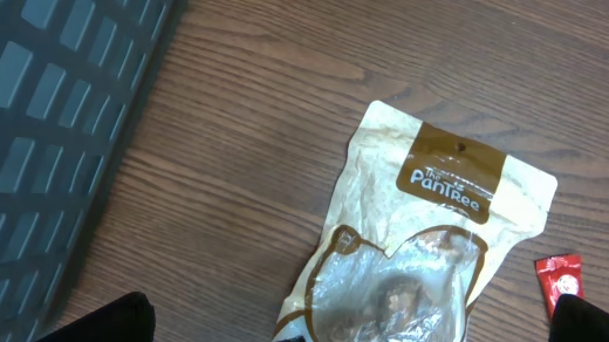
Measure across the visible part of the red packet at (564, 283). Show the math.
Actual size ≈ 3.0 cm
Endpoints: (543, 290), (580, 279)
Size in the image = √((580 − 543)² + (290 − 279)²) = 39 px
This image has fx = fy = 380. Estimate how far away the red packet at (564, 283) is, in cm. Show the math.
Depth = focal length × actual size / size in the image = 380 × 3.0 / 39 = 29.2 cm
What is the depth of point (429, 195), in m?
0.27
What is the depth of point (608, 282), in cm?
29.8
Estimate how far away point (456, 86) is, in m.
0.31
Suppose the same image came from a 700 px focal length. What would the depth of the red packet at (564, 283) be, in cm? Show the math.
Depth = focal length × actual size / size in the image = 700 × 3.0 / 39 = 53.8 cm
